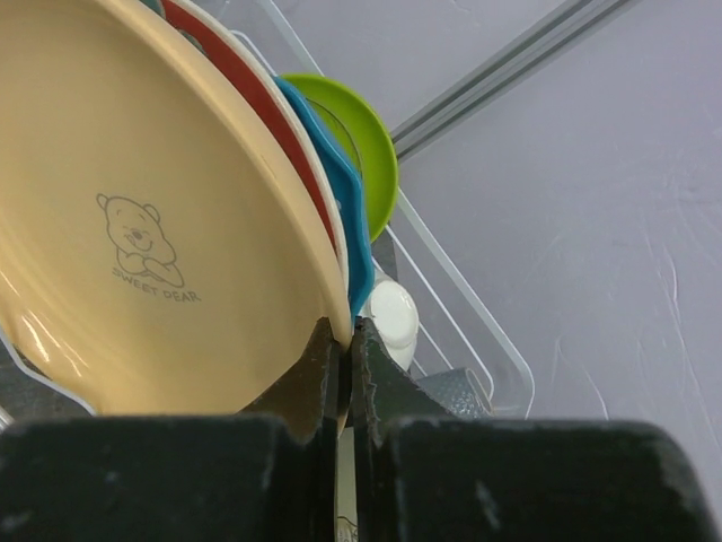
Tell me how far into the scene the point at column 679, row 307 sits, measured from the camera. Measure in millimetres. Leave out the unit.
373
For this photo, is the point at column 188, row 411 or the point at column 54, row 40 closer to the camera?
point at column 54, row 40
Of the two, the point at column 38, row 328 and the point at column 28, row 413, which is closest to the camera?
point at column 38, row 328
